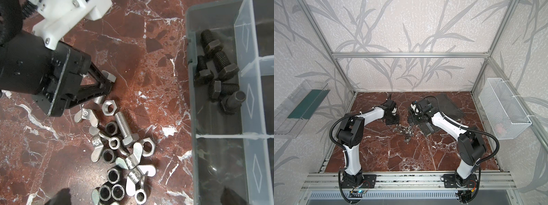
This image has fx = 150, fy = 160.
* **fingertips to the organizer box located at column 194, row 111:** 5.8 cm right, 0.7 cm up, 9.0 cm forward
